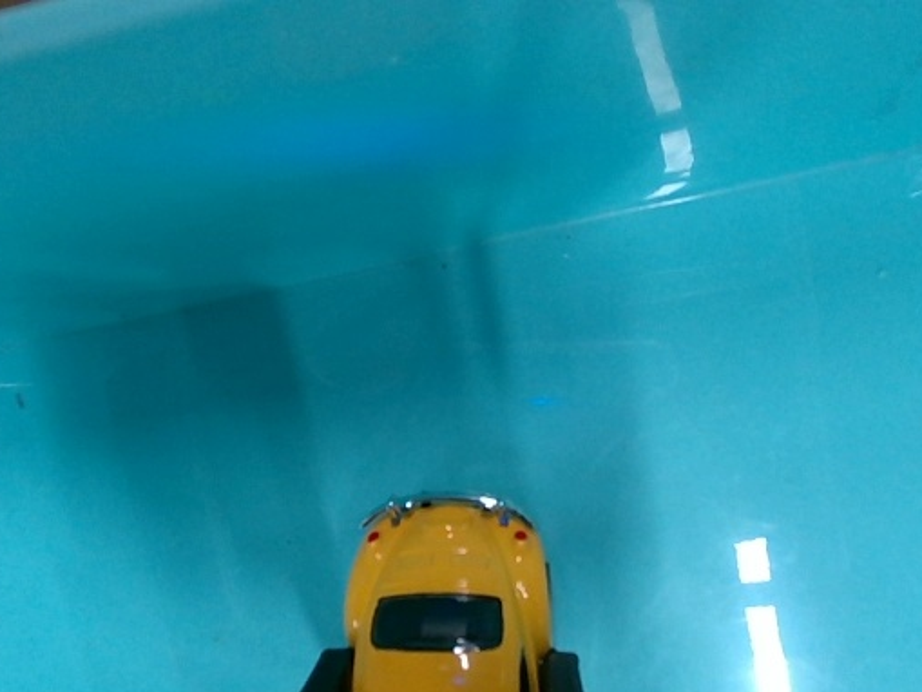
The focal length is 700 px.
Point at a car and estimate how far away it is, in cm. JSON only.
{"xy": [448, 596], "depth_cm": 14.1}
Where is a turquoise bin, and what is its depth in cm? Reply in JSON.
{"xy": [701, 279], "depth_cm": 16.0}
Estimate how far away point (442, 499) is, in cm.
16.1
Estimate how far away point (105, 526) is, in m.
0.178
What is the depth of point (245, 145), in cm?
10.8
